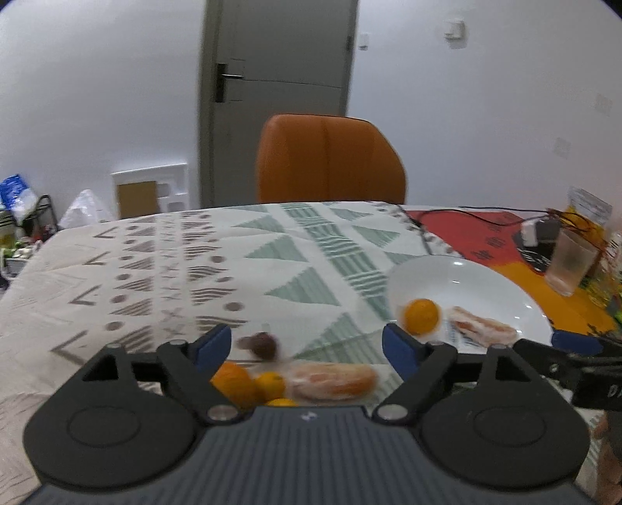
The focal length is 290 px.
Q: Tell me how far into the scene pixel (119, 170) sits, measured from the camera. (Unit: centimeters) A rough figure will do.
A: 134 centimeters, roughly.
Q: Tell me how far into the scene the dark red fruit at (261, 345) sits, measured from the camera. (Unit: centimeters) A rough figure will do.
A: 23 centimeters, roughly.
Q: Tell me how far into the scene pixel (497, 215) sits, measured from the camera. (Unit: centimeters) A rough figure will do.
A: 67 centimeters, roughly.
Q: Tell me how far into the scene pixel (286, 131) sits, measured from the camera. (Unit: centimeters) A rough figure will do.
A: 70 centimeters, roughly.
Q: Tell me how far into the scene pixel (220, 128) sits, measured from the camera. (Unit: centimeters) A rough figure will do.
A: 145 centimeters, roughly.
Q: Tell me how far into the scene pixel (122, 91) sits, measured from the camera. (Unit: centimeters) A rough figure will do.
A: 112 centimeters, roughly.
